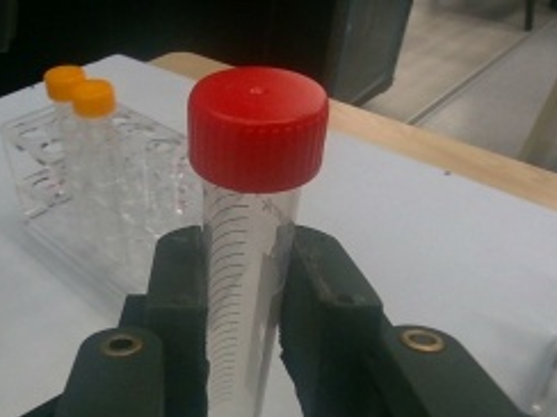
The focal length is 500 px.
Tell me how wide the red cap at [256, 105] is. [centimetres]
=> Probably around 1.8 centimetres.
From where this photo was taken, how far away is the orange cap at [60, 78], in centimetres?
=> About 24.7 centimetres from the camera.
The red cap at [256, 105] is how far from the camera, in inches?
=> That's 2.6 inches.
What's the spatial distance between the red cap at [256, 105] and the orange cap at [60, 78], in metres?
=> Around 0.212 metres, point to point.
